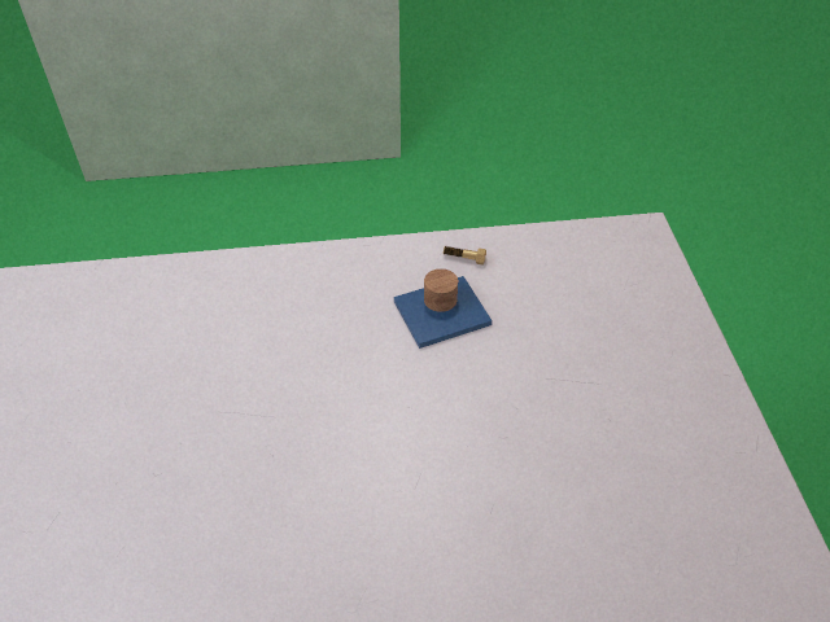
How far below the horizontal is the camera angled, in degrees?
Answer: 48
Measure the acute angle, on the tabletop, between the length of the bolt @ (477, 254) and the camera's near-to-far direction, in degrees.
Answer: 76
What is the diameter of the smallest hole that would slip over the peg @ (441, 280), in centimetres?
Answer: 4
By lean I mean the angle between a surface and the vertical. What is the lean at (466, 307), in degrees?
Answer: 90
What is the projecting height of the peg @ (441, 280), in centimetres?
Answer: 3
